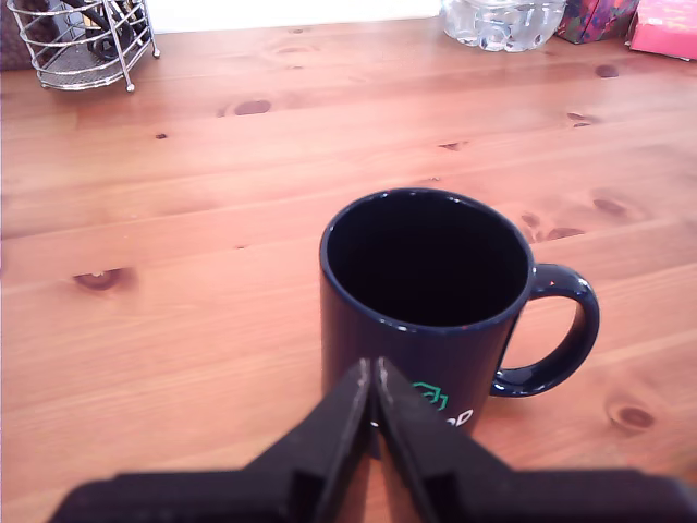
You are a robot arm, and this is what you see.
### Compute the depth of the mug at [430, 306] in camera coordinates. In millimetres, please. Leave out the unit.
258

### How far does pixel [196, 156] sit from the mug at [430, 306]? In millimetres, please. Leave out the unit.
256

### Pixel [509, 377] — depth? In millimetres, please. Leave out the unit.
238

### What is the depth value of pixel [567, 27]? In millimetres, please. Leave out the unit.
641

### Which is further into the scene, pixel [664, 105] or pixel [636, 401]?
pixel [664, 105]

